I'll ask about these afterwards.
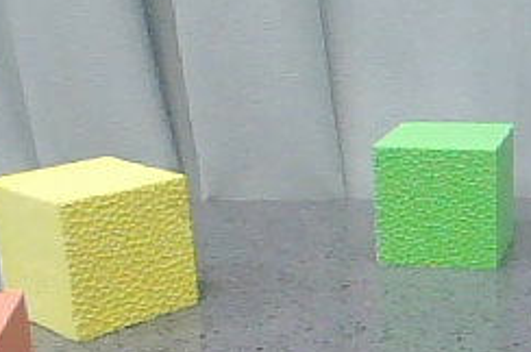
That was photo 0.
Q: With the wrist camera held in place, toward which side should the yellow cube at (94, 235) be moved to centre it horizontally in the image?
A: right
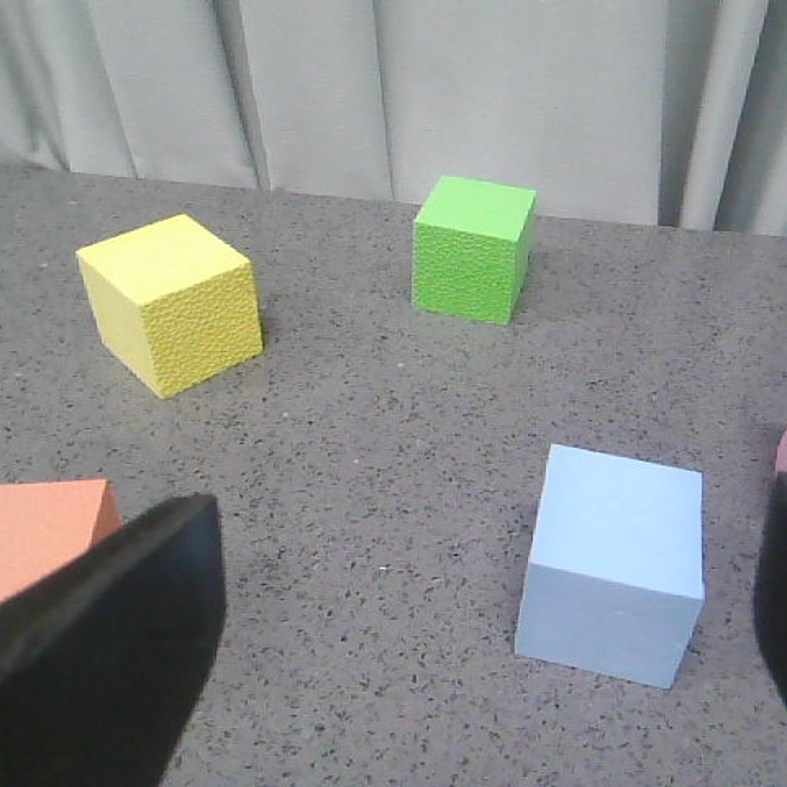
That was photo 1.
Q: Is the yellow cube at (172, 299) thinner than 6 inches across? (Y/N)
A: Y
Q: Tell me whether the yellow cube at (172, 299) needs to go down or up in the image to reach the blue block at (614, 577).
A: down
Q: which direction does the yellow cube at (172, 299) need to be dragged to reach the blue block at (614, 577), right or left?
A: right
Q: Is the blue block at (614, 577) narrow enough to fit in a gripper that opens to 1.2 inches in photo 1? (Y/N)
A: N
